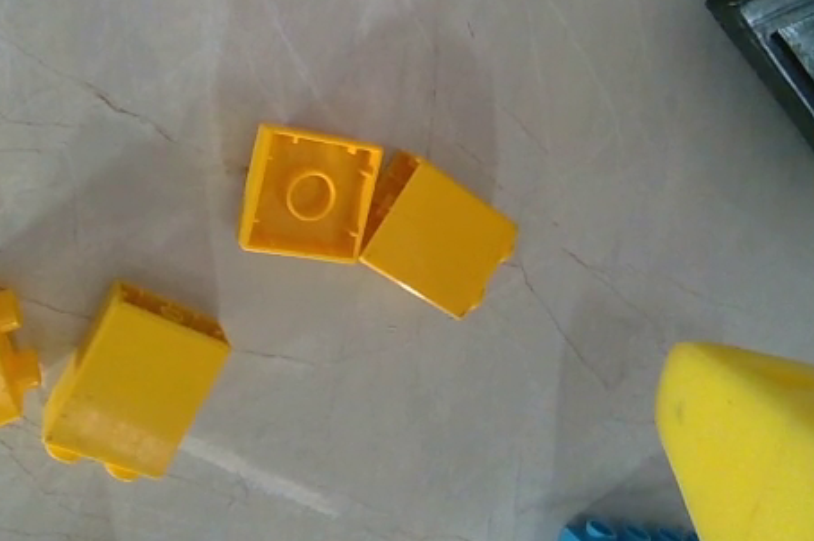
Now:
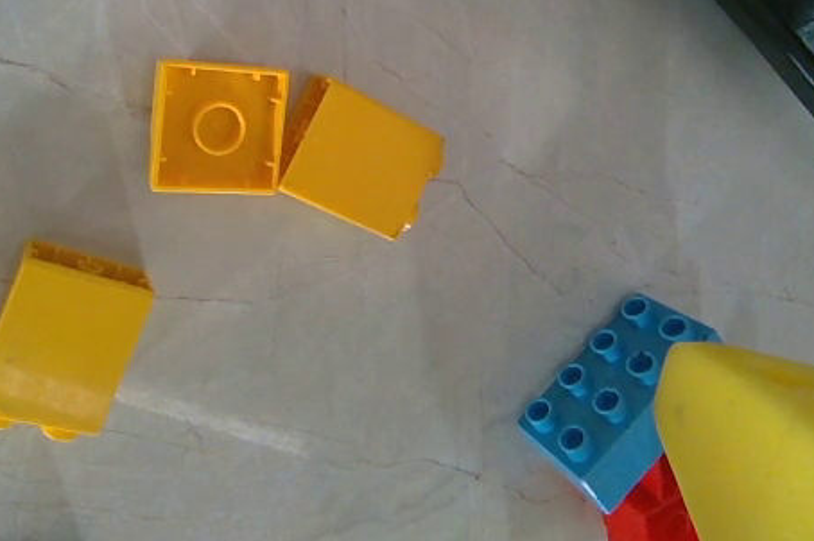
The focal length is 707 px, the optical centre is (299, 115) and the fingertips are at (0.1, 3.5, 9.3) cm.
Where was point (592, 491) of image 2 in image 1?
out of view
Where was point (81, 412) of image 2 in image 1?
[146, 456]
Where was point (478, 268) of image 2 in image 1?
[532, 353]
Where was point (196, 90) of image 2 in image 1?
[294, 157]
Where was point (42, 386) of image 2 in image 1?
[115, 426]
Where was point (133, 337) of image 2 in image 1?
[205, 388]
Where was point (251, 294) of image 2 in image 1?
[315, 356]
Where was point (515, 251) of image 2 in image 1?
[568, 340]
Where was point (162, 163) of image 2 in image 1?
[255, 224]
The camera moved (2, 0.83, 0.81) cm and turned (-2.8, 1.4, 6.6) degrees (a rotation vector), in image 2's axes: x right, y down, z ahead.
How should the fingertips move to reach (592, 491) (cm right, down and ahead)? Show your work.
Match in image 1: out of view, so can't triangulate
Estimated depth ≈ 21.0 cm
Right of the camera ≈ 8.8 cm
Down from the camera ≈ 11.4 cm
From the fingertips = (right, down, depth) - fingertips = (8.8, 11.4, 21.0) - (0.1, 3.5, 9.3) = (8.7, 7.9, 11.7) cm
Is that point where the fingertips would close? no
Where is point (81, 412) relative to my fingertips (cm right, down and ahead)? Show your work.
Match in image 1: (146, 456)
Lens distortion: small
With the camera's turn undone = (146, 456) rotated by (2.8, -1.4, -6.6) degrees = (169, 432)
Disparity in x = 169 - 81 = 88 px
Pixels from centre = 169 - 299 = -130 px
Depth = (focal length * move right - pixels from centre * move ahead) / disparity = (707 * 2 - (-130) * 0.81) / 88 = (1414 - (-105.3)) / 88 = 1519.3 / 88 = 17.3 cm
Right of the camera = (x - centre x) * depth / focal length = (81 - 299) * 17.3 / 707 = -5.3 cm
Down from the camera = (y - centre y) * depth / focal length = (412 - 115) * 17.3 / 707 = 7.3 cm
From the fingertips = (right, down, depth) - fingertips = (-5.3, 7.3, 17.3) - (0.1, 3.5, 9.3) = (-5.4, 3.8, 8.0) cm
Is that point where the fingertips would close? no
